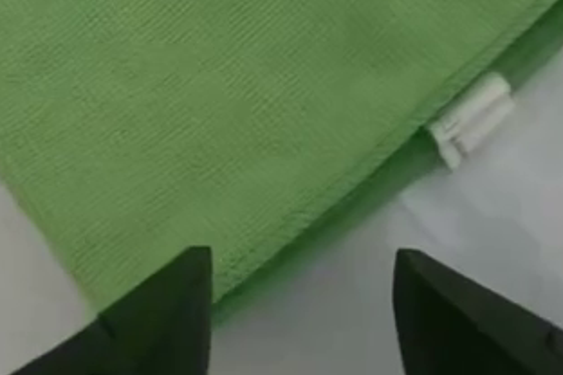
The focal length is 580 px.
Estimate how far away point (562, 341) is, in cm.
7.0
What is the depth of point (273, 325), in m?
0.148
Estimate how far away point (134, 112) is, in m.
0.156
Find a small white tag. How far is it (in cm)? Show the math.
Location: (473, 119)
Endpoints: (438, 150), (509, 85)
Apparent size = √((509 - 438)² + (150 - 85)²) = 96 px
True size ≈ 2.3 cm
Depth = focal length × true size / apparent size = 580 × 2.3 / 96 = 13.9 cm
